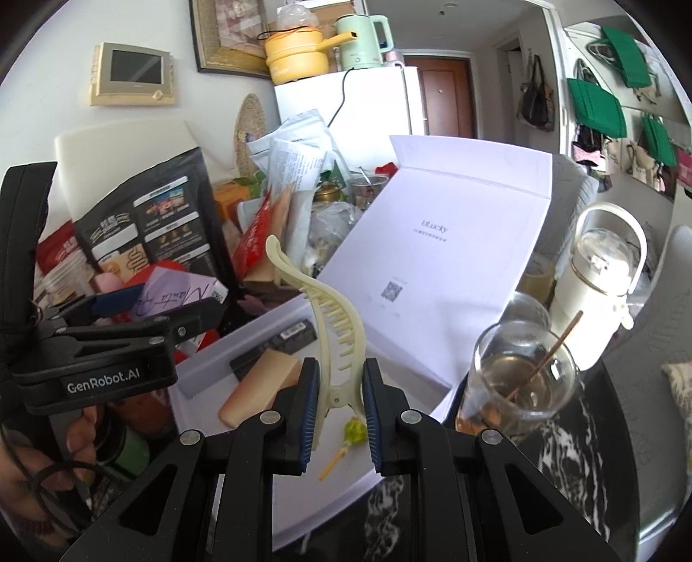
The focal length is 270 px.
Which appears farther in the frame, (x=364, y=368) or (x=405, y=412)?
(x=364, y=368)

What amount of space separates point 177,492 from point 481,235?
29.0cm

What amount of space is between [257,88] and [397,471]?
1.13 metres

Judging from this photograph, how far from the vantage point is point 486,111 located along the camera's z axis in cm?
229.6

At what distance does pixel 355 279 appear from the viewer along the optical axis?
31.0 centimetres

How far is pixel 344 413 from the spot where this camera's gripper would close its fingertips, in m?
0.15

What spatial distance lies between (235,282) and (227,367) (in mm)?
137

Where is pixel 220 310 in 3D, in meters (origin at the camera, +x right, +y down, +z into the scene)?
(-0.071, 0.009, 0.147)

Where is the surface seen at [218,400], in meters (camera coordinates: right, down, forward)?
(-0.148, 0.129, 0.283)

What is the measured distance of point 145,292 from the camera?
171 millimetres

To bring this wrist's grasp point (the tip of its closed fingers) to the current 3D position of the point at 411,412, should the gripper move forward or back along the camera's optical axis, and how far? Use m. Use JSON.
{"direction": "back", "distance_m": 0.049}

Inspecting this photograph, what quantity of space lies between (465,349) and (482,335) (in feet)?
0.12

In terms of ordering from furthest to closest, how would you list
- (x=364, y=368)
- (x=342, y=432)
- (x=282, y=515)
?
(x=342, y=432), (x=282, y=515), (x=364, y=368)

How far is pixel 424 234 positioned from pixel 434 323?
104 mm

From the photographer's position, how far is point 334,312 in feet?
0.41

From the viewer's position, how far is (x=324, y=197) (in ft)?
1.68

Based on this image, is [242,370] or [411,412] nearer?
[411,412]

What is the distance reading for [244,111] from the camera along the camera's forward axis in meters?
0.46

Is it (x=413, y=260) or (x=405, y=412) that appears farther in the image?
(x=413, y=260)

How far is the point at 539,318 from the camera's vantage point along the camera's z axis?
0.829 feet

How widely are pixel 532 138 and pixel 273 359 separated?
2569mm

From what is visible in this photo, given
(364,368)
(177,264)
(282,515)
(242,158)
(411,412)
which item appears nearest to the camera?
(411,412)

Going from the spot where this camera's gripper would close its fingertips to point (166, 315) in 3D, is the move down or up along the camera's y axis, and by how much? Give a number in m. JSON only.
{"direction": "up", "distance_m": 0.026}

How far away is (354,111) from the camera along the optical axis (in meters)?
0.74

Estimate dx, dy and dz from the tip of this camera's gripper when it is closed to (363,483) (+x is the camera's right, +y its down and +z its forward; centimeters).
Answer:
(1.6, 10.5, 3.4)

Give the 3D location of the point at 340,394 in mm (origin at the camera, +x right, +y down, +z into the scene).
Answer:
(0, 44, 114)

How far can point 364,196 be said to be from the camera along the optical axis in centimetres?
58.0
